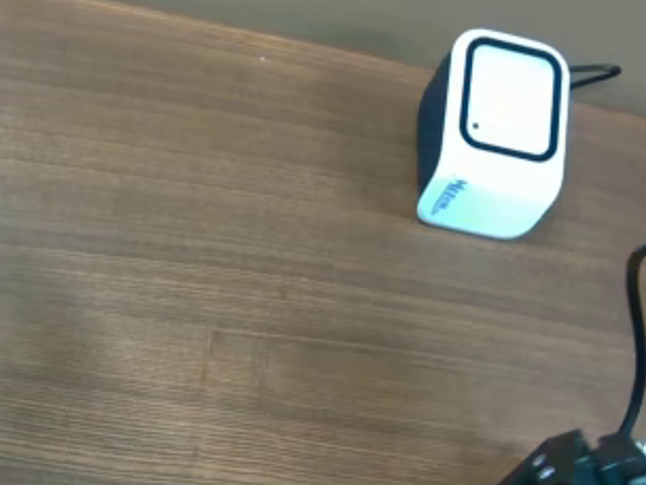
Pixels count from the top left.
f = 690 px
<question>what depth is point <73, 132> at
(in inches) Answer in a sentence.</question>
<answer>The estimated depth of point <73, 132> from the camera is 18.7 inches.</answer>
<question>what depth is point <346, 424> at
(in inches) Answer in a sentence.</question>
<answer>The estimated depth of point <346, 424> from the camera is 16.6 inches.</answer>
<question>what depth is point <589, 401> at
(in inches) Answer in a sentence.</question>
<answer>The estimated depth of point <589, 401> from the camera is 19.3 inches.</answer>
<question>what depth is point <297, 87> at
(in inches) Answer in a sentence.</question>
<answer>The estimated depth of point <297, 87> from the camera is 22.3 inches.</answer>
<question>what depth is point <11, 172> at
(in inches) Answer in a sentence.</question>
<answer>The estimated depth of point <11, 172> from the camera is 17.4 inches.</answer>
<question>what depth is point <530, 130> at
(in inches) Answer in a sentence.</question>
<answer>The estimated depth of point <530, 130> from the camera is 20.0 inches.</answer>
